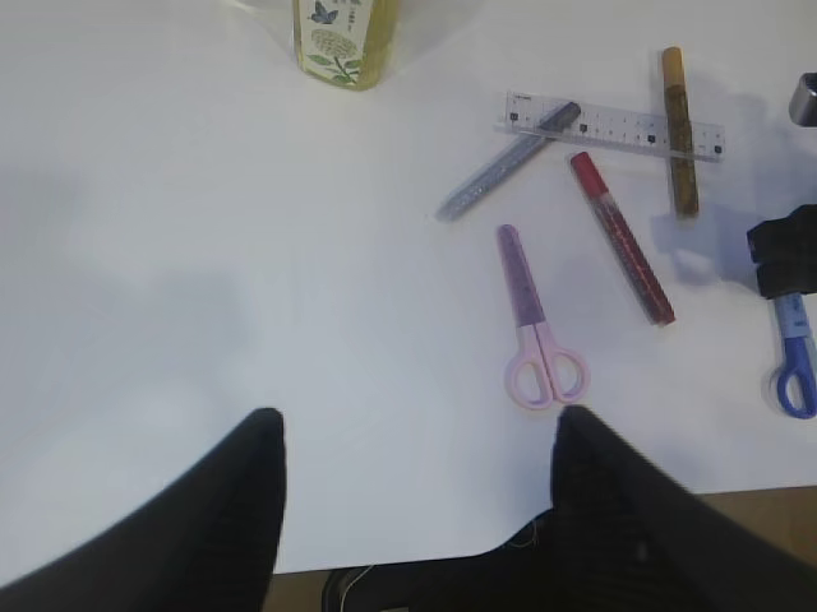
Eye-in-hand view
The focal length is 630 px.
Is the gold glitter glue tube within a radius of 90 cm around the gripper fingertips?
Yes
